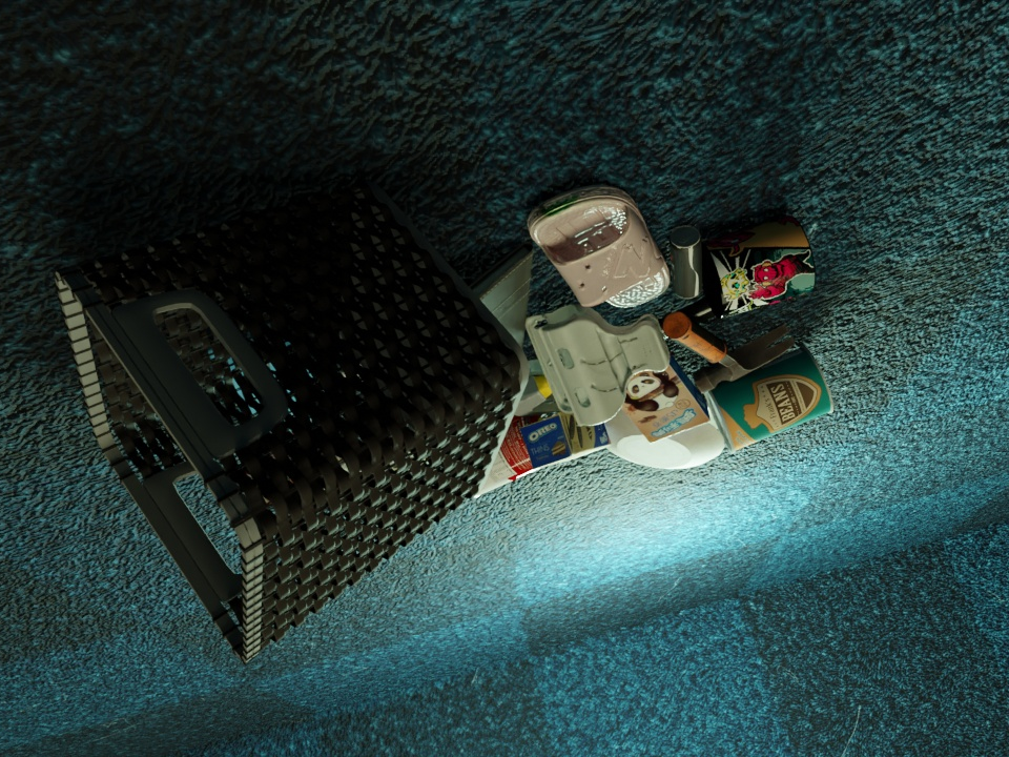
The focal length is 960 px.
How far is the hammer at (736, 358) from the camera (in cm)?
113.7
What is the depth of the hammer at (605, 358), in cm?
111.6
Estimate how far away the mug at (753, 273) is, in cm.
101.0
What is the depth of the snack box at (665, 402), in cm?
121.6
